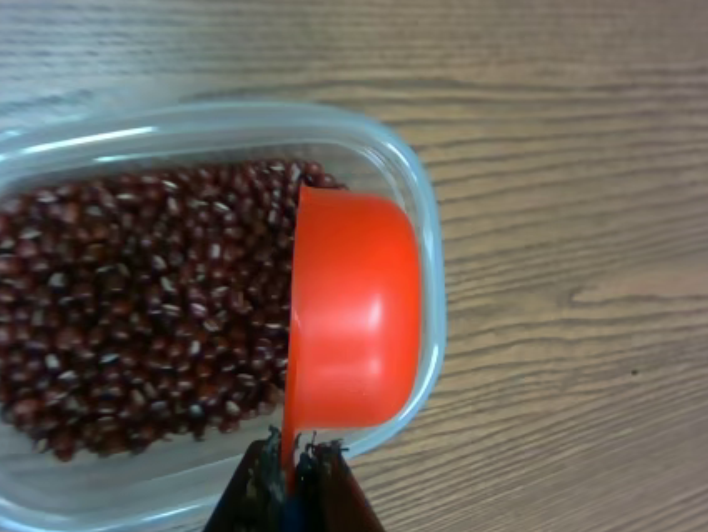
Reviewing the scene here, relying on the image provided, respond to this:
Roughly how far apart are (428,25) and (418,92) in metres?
0.031

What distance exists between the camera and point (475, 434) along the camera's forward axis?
0.302m

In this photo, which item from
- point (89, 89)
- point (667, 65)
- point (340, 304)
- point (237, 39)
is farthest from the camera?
point (667, 65)

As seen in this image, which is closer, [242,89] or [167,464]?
[167,464]

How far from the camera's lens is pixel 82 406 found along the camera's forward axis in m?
0.161

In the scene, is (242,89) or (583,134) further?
(583,134)

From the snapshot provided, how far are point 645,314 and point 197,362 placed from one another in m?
0.290

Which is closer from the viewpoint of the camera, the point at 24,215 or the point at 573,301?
the point at 24,215

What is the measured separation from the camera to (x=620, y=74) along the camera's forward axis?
12.49 inches

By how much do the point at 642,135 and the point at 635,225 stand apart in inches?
2.07

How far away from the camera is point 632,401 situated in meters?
0.355

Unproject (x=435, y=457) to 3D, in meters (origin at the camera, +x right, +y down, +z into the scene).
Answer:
(0.043, 0.102, 0.291)

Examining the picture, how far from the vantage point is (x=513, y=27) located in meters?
0.281

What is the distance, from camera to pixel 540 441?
1.063 feet

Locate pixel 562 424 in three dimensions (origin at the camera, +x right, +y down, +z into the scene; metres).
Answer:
(0.122, 0.094, 0.330)

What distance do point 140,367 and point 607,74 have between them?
0.289m

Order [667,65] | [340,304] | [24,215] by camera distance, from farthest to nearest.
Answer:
1. [667,65]
2. [24,215]
3. [340,304]

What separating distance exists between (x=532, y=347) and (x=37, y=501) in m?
0.253

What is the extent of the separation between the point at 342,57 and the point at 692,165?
0.243 meters

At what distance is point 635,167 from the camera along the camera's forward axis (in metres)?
0.332

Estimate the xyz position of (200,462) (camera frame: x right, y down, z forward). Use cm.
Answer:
(-5.3, 6.8, 18.1)

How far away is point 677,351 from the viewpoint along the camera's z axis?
14.50 inches

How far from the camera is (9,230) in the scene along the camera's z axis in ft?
0.497
